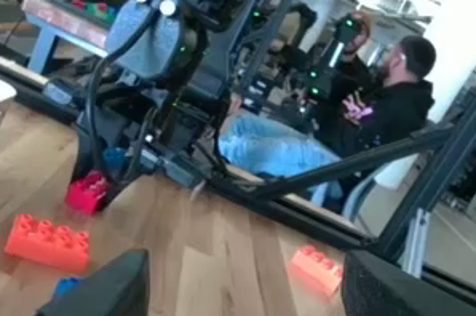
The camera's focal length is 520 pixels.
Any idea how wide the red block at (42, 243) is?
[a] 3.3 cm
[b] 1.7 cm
[a]
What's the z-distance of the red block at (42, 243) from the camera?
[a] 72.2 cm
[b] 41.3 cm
[b]
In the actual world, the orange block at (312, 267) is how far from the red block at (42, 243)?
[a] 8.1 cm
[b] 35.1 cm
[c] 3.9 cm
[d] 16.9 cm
[b]
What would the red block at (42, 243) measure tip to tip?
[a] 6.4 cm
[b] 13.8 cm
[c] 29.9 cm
[a]
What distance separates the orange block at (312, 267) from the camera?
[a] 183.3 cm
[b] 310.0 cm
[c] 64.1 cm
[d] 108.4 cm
[c]
